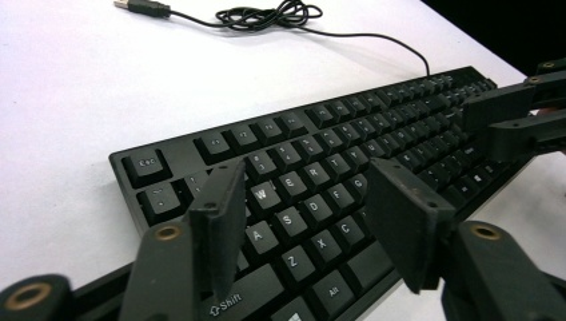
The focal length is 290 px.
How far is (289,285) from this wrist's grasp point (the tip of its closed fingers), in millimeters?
54

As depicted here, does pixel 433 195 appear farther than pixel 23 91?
No

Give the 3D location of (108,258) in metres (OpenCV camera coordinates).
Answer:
(-0.080, 0.045, 0.133)

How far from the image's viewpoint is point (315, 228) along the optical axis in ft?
0.512

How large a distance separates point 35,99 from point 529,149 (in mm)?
289

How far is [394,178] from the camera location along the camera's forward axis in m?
0.085

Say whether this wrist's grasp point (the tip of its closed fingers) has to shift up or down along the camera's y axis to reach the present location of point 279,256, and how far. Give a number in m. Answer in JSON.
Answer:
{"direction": "down", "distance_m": 0.039}

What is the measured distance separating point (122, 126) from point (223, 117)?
0.066 m

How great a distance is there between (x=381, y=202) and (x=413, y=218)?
0.060 feet

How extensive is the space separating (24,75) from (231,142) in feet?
0.456

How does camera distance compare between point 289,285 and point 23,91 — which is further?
point 23,91

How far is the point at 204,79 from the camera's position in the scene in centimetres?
23.0

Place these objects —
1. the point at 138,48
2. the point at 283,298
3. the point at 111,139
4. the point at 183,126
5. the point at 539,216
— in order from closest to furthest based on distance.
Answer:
the point at 283,298 → the point at 111,139 → the point at 183,126 → the point at 138,48 → the point at 539,216

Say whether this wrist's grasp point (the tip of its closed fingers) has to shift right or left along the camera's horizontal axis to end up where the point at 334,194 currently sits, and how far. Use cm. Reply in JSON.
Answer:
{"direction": "right", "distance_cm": 2.0}

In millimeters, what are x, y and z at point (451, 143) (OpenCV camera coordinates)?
(143, -14, 243)

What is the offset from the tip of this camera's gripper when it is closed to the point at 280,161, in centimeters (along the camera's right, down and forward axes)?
(-1.1, -0.7, 6.0)

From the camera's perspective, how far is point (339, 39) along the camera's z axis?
35.0 centimetres

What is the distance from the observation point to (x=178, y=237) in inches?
2.64

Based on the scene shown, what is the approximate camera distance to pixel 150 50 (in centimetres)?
23.3

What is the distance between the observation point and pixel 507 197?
0.257 meters

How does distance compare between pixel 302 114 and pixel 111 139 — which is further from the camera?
pixel 302 114

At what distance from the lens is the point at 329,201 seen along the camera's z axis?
16.9 centimetres

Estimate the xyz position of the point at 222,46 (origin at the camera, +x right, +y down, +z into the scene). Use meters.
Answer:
(-0.056, -0.106, 0.267)

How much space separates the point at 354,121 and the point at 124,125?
0.157 metres

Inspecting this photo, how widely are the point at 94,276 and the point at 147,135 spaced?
86 mm

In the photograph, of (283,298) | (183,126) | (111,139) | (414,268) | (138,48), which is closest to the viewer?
(414,268)

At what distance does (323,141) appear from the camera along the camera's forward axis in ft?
0.639
